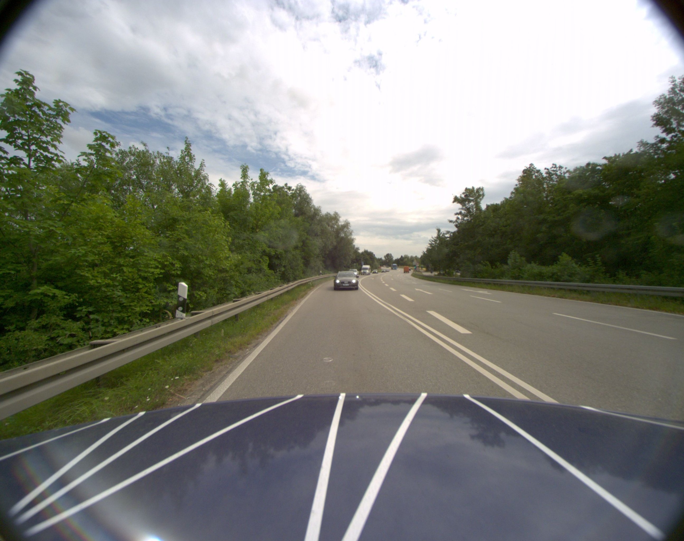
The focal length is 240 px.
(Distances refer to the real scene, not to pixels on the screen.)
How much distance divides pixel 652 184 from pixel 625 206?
186 centimetres

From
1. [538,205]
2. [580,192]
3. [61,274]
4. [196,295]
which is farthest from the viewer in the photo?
[538,205]

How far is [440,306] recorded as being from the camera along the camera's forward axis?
10353 mm

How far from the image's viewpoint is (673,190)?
13.8 meters

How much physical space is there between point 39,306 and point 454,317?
9.82m

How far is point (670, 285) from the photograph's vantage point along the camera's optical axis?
30.9 ft

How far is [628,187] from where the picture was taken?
651 inches

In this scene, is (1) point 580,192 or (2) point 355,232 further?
(2) point 355,232

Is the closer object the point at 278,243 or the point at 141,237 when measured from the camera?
the point at 141,237

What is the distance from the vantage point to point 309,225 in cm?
3138

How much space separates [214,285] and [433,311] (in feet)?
27.3

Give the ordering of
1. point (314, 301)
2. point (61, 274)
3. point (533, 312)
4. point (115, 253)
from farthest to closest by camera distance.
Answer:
point (314, 301)
point (533, 312)
point (115, 253)
point (61, 274)

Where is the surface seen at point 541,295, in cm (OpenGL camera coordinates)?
(1133, -126, -1373)

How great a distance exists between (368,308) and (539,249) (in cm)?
2205

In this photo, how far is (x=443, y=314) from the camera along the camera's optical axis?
8520 millimetres

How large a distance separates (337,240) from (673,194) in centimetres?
4199

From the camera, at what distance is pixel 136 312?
17.4 feet

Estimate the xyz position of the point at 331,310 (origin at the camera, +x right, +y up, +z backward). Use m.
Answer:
(-0.48, -1.54, -10.03)

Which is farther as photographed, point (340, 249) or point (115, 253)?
point (340, 249)

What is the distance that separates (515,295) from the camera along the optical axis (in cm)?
1469

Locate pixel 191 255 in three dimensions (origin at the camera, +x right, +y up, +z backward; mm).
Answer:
(-4367, 521, -6899)

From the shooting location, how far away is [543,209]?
22.3 m

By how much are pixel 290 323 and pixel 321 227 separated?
1378 inches
